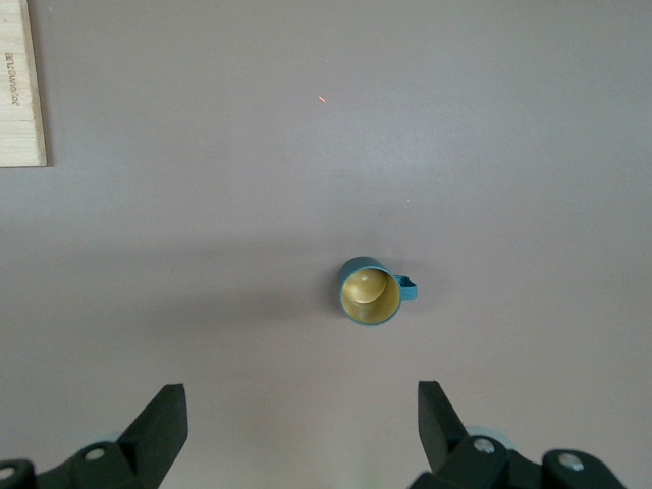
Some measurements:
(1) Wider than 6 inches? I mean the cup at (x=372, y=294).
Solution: nope
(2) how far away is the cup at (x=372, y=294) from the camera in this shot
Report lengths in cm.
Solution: The camera is 60.9 centimetres from the cup at (x=372, y=294).
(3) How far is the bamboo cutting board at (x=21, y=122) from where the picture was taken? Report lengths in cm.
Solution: The bamboo cutting board at (x=21, y=122) sits about 56.7 centimetres away.
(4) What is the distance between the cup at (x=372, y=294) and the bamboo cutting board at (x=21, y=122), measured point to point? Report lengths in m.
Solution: 0.574 metres or so.
